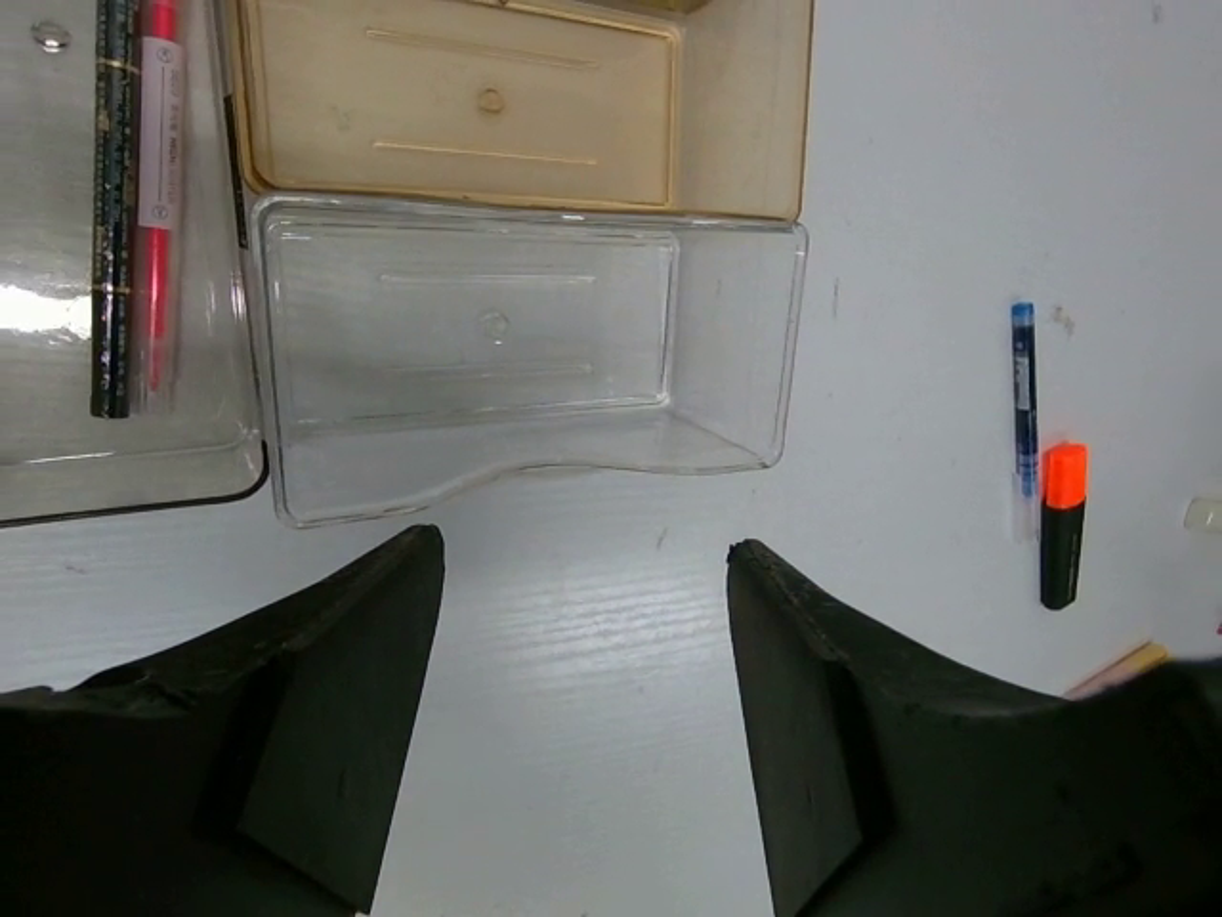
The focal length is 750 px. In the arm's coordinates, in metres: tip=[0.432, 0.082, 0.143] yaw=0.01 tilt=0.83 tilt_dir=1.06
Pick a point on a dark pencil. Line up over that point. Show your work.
Dark pencil: at (117, 86)
Spot straight below the gripper: (418, 450)
Gap right in the image ≈ -0.078 m
Gap up in the image ≈ 0.106 m
Image right, in the arm's axes = (cos(yaw), sin(yaw)) = (cos(0.01), sin(0.01)) = (1.000, 0.010)
Image up, in the arm's axes = (-sin(yaw), cos(yaw)) = (-0.010, 1.000)
Move = gap right * image right + gap up * image up = -0.078 * (1.000, 0.010) + 0.106 * (-0.010, 1.000) = (-0.079, 0.105) m
Target = tip + move = (0.432, 0.082) + (-0.079, 0.105) = (0.353, 0.187) m
Length of the move = sqrt((-0.079)^2 + 0.105^2) = 0.131 m
Lined up to begin with (within 0.02 m)? 0.131 >= 0.02, so no
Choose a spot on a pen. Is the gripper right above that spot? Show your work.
Pen: at (1020, 314)
Spot straight below the gripper: (418, 450)
Gap right in the image ≈ 0.318 m
Gap up in the image ≈ 0.050 m
Image right, in the arm's axes = (cos(yaw), sin(yaw)) = (cos(0.01), sin(0.01)) = (1.000, 0.010)
Image up, in the arm's axes = (-sin(yaw), cos(yaw)) = (-0.010, 1.000)
Move = gap right * image right + gap up * image up = 0.318 * (1.000, 0.010) + 0.050 * (-0.010, 1.000) = (0.318, 0.053) m
Target = tip + move = (0.432, 0.082) + (0.318, 0.053) = (0.750, 0.135) m
Length of the move = sqrt(0.318^2 + 0.053^2) = 0.322 m
Lined up (within 0.02 m)? 0.322 >= 0.02, so no
